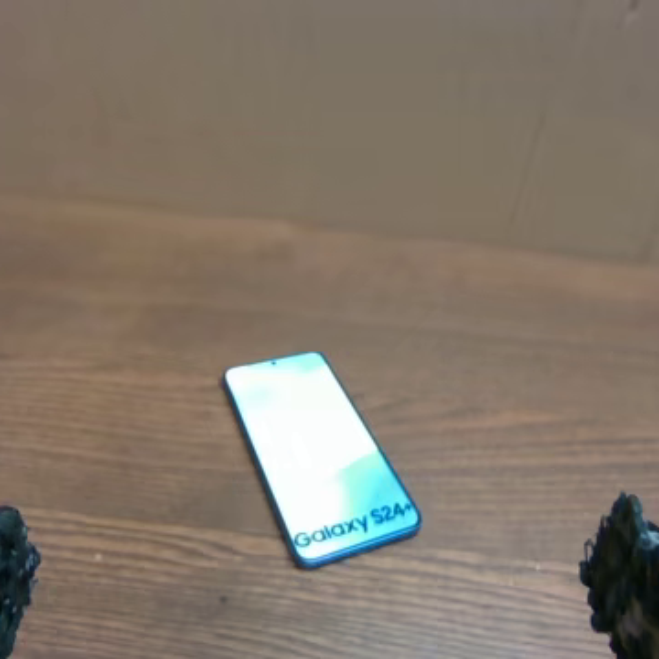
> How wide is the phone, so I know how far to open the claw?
Approximately 7.4 cm
